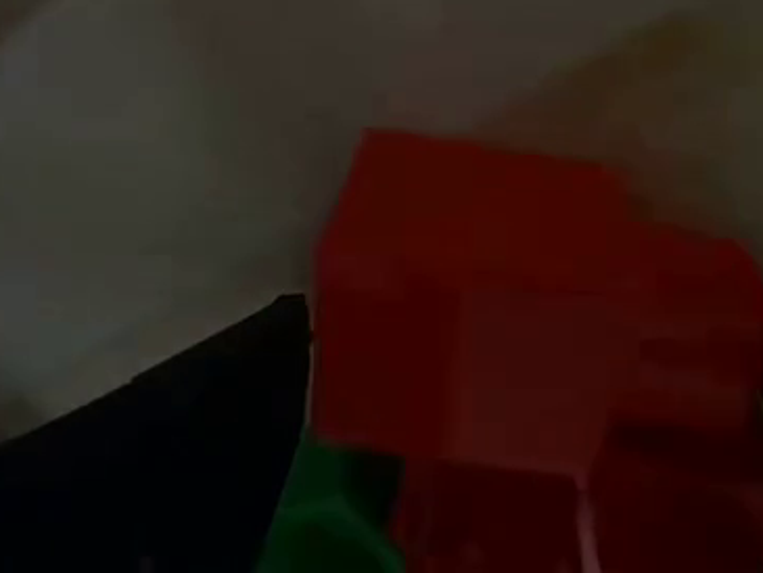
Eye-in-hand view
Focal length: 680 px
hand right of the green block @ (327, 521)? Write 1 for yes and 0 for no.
1
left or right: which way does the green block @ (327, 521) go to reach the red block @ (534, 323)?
Right
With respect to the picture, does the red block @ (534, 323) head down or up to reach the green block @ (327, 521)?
Down
